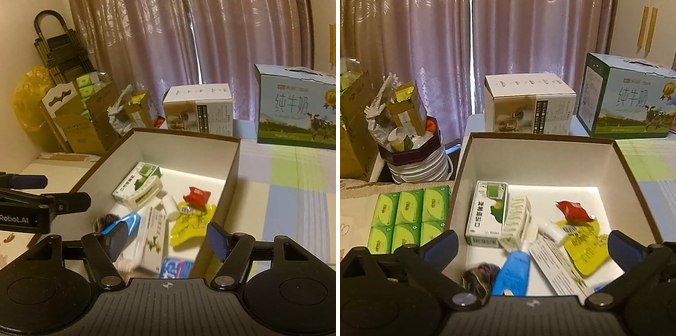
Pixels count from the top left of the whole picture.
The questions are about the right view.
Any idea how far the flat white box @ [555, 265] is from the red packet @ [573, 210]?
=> ~109 mm
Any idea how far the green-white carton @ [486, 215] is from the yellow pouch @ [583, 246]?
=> ~149 mm
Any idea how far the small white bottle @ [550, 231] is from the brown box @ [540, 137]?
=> ~143 mm
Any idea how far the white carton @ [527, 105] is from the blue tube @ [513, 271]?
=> ~306 mm
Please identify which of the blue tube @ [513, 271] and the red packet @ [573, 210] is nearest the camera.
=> the blue tube
